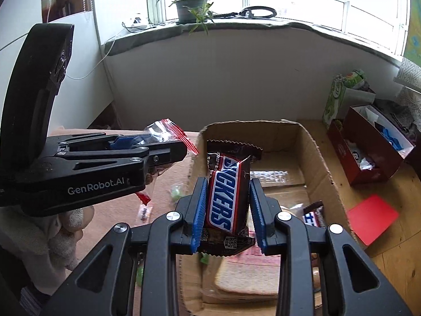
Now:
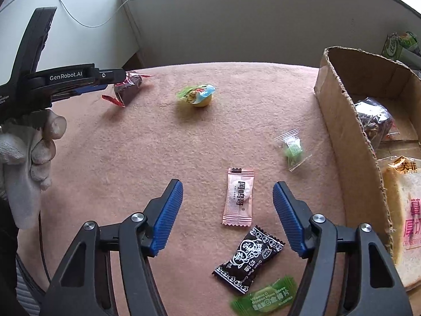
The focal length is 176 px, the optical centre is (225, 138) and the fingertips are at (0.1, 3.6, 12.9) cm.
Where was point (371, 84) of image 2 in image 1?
[263, 142]
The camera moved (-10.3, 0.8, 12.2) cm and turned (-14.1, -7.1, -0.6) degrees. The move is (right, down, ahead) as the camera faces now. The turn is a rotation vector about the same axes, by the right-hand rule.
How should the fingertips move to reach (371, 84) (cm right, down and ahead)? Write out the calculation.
In image 1: (263, 142)
Lens distortion: too large to triangulate
Estimated depth ≈ 16.5 cm
Right of the camera ≈ 19.4 cm
Down from the camera ≈ -7.2 cm
Offset = (right, down, depth) − fingertips = (19.4, -7.2, 16.5) − (0.1, 3.6, 12.9) = (19.3, -10.8, 3.6) cm
If I closed now, would that point be between the fingertips? no
